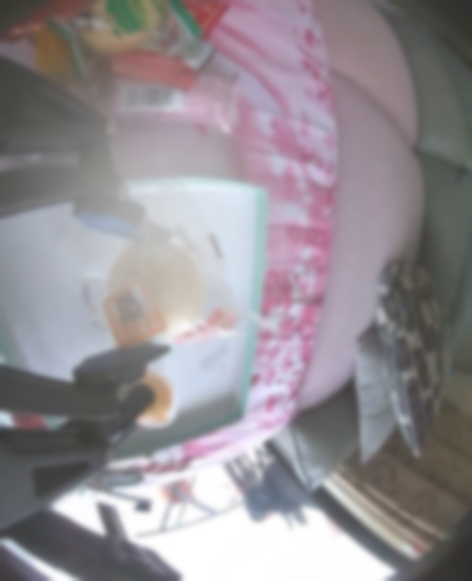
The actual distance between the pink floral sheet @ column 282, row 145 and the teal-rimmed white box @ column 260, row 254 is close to twelve centimetres.
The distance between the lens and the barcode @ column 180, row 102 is eleven centimetres.
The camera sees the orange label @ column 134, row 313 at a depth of nine centimetres.
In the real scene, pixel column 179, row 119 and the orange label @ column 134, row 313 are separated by thirteen centimetres, point to point.
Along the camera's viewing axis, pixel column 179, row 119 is twelve centimetres out.
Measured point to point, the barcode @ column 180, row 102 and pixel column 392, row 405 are sixty-seven centimetres apart.
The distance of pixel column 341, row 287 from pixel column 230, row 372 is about twenty-two centimetres.
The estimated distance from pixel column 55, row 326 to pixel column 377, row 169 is forty-eight centimetres.
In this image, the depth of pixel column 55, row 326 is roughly fifteen centimetres.
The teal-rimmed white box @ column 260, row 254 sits nineteen centimetres from the camera.
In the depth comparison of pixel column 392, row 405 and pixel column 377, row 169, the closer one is pixel column 377, row 169.
